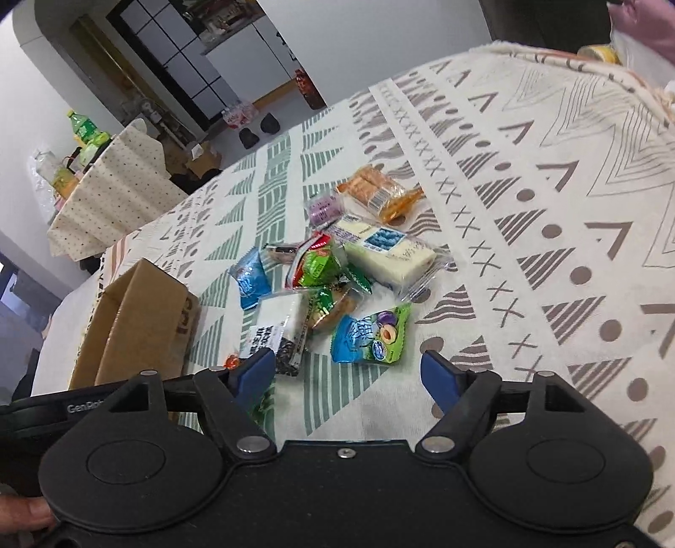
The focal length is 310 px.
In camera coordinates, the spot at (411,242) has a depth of 0.251 m.
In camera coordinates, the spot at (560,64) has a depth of 0.264 m.
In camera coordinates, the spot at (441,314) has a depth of 0.223 m.
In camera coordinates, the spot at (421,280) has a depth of 0.250 m.
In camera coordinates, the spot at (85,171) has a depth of 0.700 m.
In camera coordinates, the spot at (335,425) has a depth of 0.209 m.
